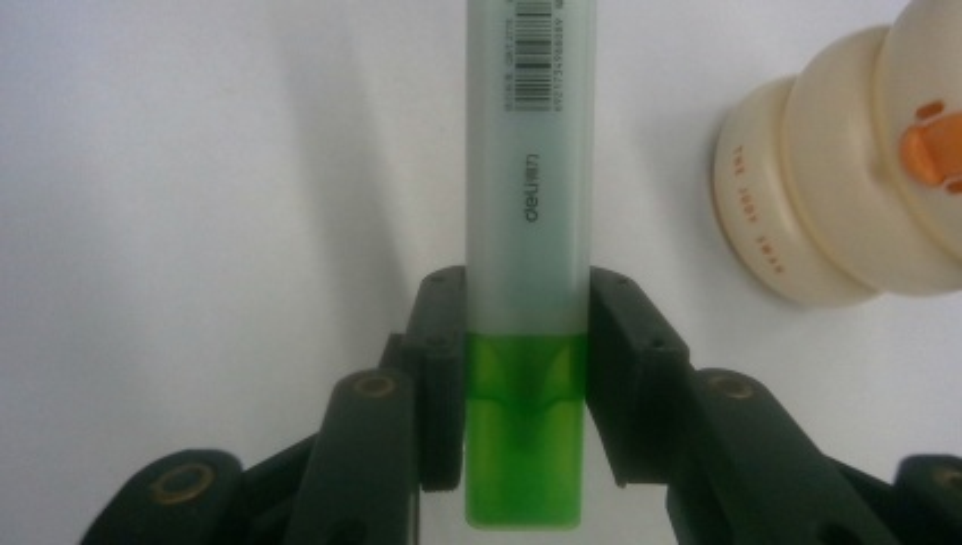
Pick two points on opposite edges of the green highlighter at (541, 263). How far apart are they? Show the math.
Physical size ≈ 2.0 cm
Edge pixels: (466, 263), (588, 264)
Apparent size = √((588 - 466)² + (264 - 263)²) = 122 px
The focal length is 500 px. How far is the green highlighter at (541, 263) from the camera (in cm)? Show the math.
Distance = focal length × physical size / apparent size = 500 × 2.0 / 122 = 8.2 cm
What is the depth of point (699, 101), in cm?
22.3
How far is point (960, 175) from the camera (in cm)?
13.3
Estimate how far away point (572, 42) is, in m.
0.07
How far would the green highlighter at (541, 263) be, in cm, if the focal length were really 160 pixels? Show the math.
Distance = focal length × physical size / apparent size = 160 × 2.0 / 122 = 2.6 cm
